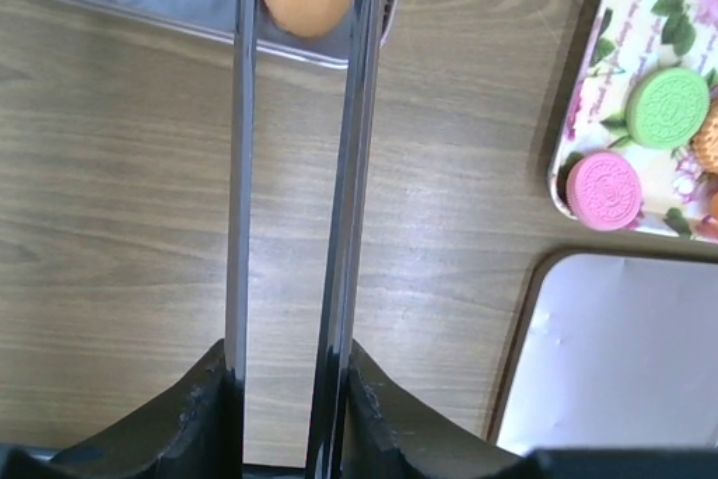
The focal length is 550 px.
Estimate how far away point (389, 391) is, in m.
0.103
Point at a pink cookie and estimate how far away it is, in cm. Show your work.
Location: (602, 182)
Edges: (604, 151), (604, 230)
Size in the image = 230 - 151 = 79 px
Real size: about 4.5 cm
Distance from the camera = focal length * real size / size in the image = 550 * 4.5 / 79 = 31.3 cm
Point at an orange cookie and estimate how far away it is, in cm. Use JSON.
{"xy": [714, 143], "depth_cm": 30.9}
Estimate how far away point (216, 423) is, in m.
0.095
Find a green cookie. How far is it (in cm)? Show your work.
Location: (668, 111)
Edges: (627, 108), (708, 108)
Size in the image = 708 - 627 = 81 px
Real size: about 4.7 cm
Distance from the camera = focal length * real size / size in the image = 550 * 4.7 / 81 = 31.9 cm
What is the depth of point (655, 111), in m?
0.302
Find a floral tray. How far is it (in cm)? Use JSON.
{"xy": [668, 3], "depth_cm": 29.2}
